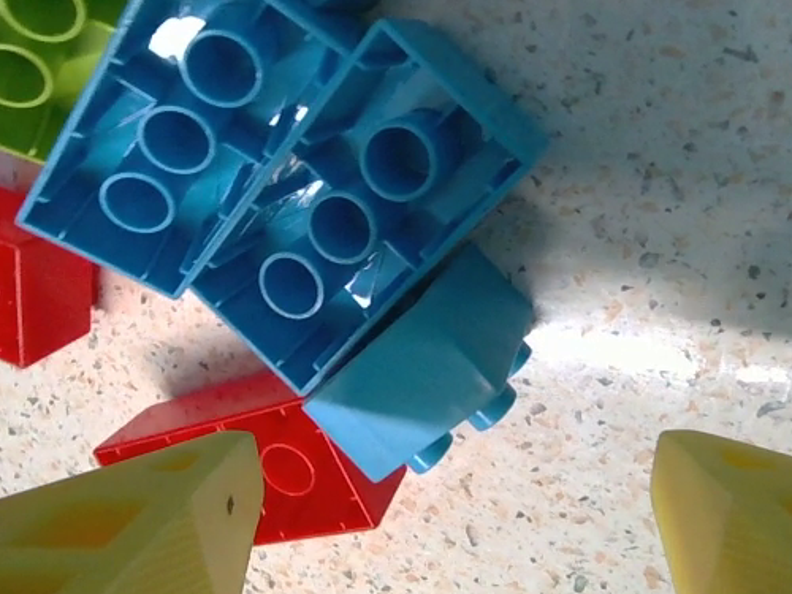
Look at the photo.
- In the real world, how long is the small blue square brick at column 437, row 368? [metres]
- Around 0.044 metres
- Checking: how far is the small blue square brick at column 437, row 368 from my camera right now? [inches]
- Around 4.0 inches
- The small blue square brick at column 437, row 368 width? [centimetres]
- Around 2.5 centimetres
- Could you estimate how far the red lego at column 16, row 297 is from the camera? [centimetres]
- Around 13.6 centimetres
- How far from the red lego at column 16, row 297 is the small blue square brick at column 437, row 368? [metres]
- Around 0.100 metres
